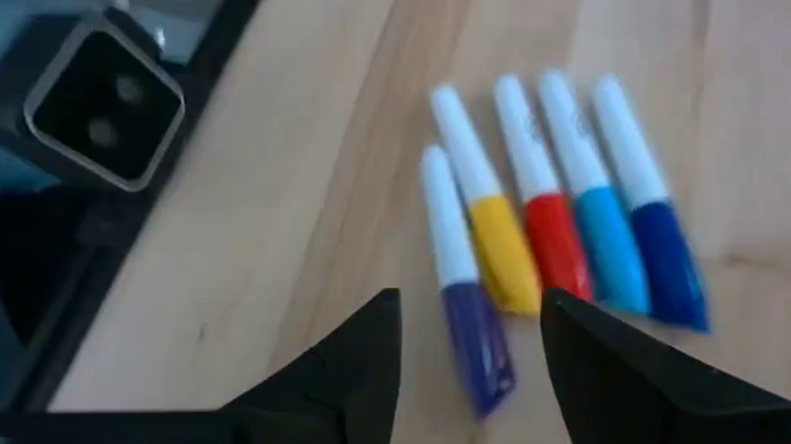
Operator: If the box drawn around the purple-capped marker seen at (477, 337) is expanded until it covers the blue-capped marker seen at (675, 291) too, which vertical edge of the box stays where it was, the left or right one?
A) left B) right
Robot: A) left
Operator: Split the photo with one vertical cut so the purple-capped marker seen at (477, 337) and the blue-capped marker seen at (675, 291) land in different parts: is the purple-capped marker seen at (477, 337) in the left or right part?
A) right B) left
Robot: B) left
